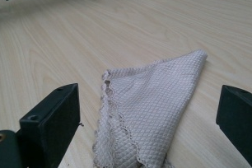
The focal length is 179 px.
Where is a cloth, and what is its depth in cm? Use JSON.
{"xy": [150, 113], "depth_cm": 14.4}
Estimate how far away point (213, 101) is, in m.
0.17
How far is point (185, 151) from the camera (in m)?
0.14
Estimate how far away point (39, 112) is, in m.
0.07
